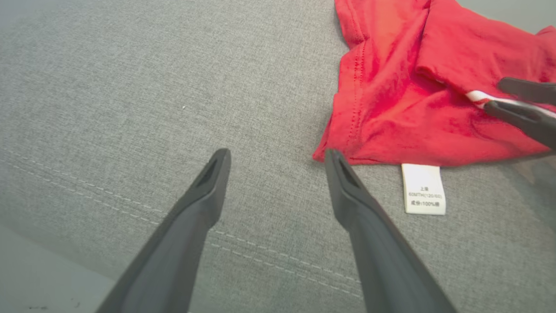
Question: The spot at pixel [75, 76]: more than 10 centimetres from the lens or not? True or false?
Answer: true

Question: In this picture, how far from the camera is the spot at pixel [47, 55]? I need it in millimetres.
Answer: 167 millimetres

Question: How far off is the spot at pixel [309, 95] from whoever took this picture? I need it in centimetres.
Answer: 17.9 centimetres

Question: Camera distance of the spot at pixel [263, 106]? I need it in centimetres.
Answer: 16.8 centimetres

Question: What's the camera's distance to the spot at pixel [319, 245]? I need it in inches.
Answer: 5.6 inches

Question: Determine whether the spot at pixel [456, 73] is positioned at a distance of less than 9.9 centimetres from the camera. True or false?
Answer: false

